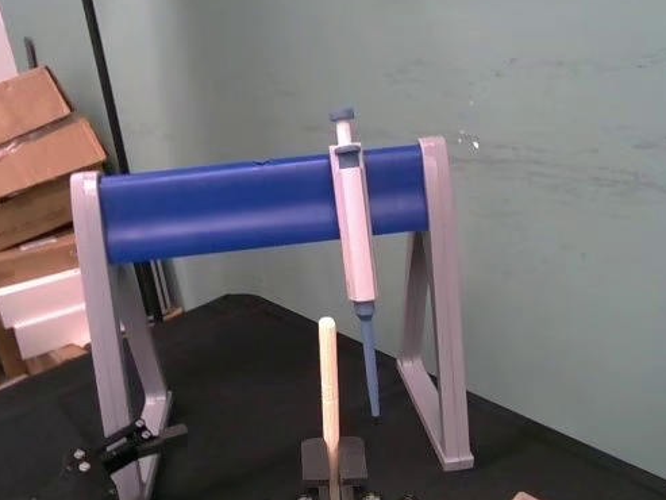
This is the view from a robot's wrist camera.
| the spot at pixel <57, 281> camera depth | 152.7 cm |
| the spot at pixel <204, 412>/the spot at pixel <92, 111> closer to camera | The spot at pixel <204, 412> |
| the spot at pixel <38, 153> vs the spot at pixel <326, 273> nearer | The spot at pixel <326, 273> |
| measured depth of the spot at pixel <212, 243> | 41.9 cm |
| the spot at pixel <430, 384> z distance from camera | 55.8 cm |
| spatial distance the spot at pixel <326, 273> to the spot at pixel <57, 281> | 89.6 cm |
